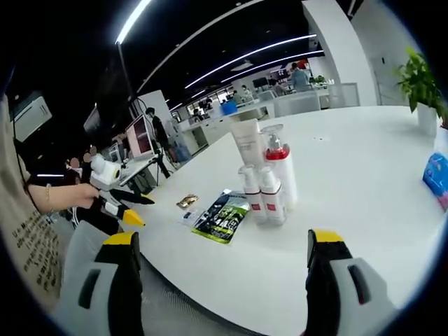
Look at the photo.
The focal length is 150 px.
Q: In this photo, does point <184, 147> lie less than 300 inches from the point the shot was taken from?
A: yes
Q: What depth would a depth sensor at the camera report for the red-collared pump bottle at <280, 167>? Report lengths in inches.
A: From the look of it, the red-collared pump bottle at <280, 167> is 8.8 inches from the camera.
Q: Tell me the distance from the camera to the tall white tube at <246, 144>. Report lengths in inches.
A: In this image, the depth of the tall white tube at <246, 144> is roughly 9.8 inches.
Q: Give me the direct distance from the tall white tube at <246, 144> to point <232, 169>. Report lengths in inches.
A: Taking depth into account, the tall white tube at <246, 144> and point <232, 169> are 11.4 inches apart.
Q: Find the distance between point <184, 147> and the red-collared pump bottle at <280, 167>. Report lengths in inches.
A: A string stretched from point <184, 147> to the red-collared pump bottle at <280, 167> would measure 145.3 inches.
